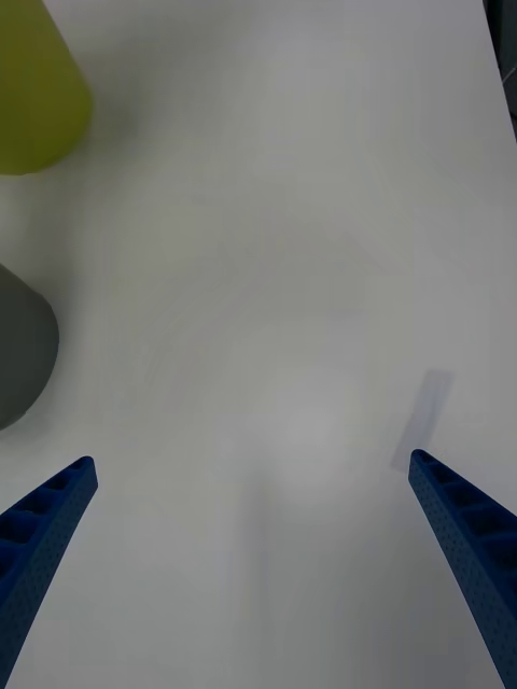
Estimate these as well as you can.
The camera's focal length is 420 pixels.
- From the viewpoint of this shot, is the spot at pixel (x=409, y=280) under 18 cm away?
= no
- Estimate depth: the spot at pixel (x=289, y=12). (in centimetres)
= 48.0
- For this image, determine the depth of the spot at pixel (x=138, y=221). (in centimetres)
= 43.7
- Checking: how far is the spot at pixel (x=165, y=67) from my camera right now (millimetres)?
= 494
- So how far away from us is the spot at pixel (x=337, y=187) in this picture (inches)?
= 15.8
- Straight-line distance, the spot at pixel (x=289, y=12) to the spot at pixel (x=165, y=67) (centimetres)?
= 15.5
